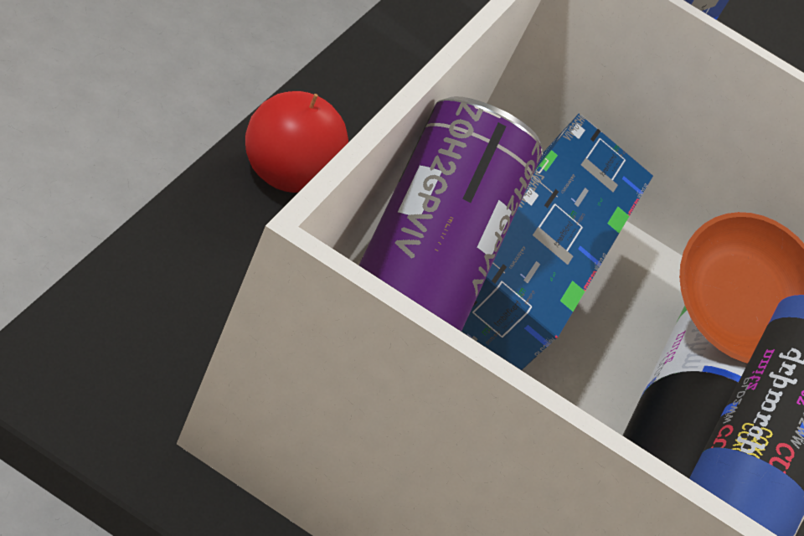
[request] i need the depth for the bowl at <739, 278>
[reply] It's about 0.786 m away.
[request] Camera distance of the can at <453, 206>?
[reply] Close to 0.689 m.
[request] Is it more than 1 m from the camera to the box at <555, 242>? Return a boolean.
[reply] False
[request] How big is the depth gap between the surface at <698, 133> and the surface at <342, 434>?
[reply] Approximately 0.270 m.
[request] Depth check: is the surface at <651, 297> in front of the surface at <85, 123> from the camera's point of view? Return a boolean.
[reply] True
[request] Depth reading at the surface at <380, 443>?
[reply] I'd estimate 0.623 m.
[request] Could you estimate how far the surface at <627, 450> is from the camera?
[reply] 0.565 m.
